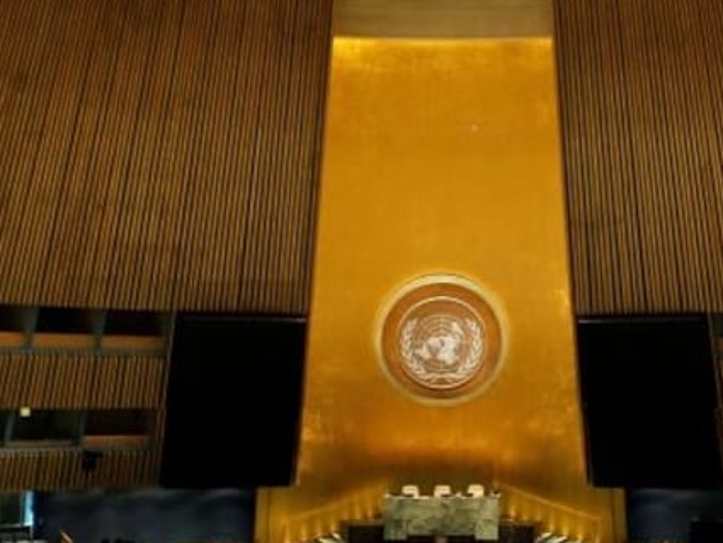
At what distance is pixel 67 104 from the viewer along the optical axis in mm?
22435

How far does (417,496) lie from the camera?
991 inches

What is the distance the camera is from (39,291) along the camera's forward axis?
23031 millimetres

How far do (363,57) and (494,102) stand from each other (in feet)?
9.51

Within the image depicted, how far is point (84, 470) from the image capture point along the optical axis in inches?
957

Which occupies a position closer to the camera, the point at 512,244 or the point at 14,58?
the point at 14,58

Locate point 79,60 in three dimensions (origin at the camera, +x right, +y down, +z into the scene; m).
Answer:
(-4.56, -3.41, 22.35)

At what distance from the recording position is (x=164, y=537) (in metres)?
27.0

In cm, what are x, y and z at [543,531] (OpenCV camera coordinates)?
(381, 544, 2753)

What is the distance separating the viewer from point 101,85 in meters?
22.7

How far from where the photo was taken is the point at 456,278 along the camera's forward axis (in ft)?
92.5

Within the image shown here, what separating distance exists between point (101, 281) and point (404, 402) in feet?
25.0

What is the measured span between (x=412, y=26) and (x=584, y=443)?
334 inches

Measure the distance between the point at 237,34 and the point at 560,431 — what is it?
10790 mm

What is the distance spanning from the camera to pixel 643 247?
928 inches

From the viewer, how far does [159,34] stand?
22.8 m

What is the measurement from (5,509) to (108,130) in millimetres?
8792

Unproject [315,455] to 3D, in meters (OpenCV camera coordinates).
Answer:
(-0.95, 3.89, 28.23)

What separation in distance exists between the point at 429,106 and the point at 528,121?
210cm
